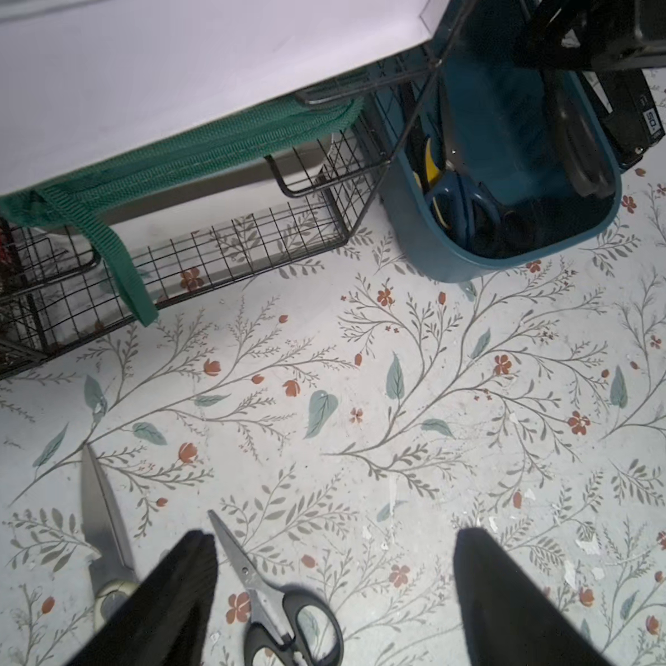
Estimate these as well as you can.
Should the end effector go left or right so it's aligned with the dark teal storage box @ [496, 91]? right
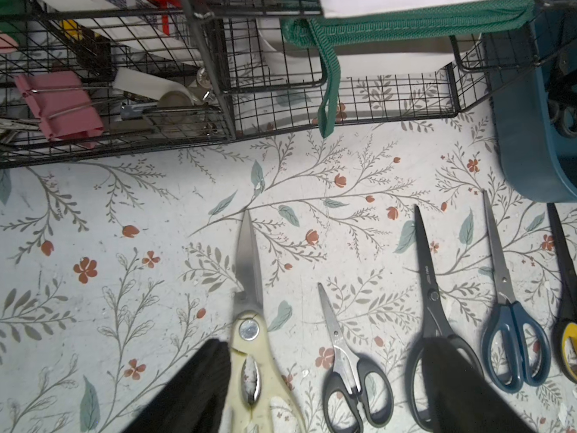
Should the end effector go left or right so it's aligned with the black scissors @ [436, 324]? right
